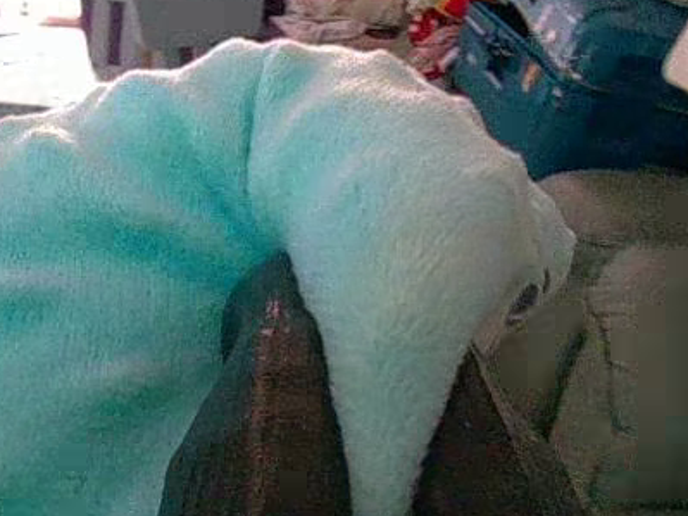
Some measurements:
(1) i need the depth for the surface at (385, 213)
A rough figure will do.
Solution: ~7 cm
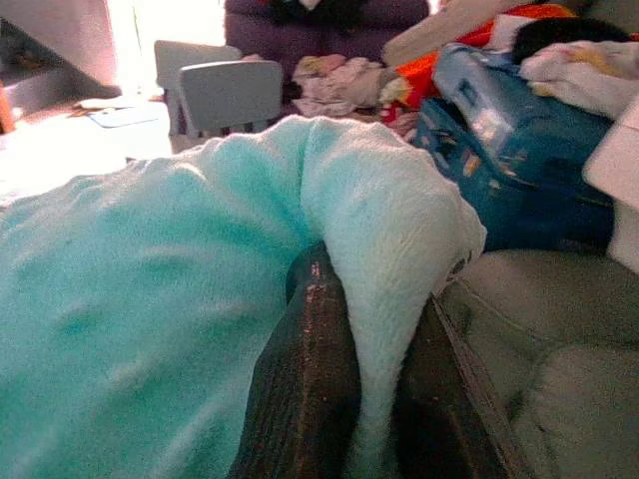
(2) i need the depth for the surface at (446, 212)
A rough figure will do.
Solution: ~7 cm
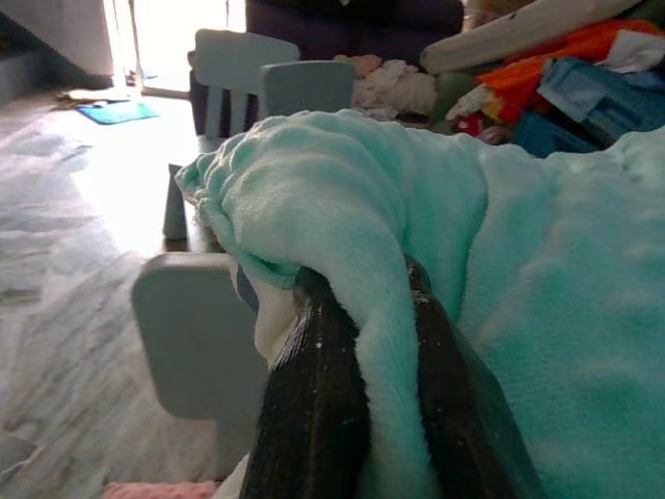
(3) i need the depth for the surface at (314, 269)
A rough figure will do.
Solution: ~8 cm
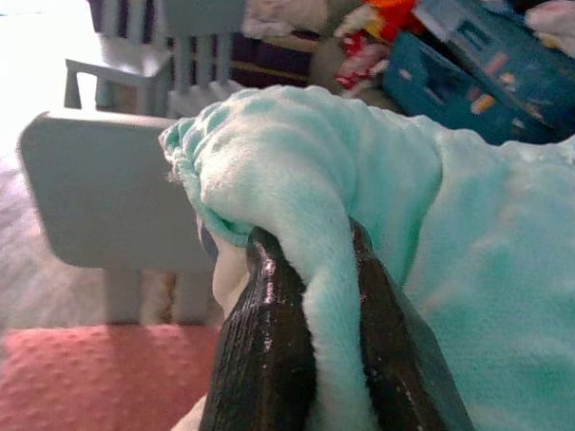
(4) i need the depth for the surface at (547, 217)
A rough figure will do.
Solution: ~12 cm
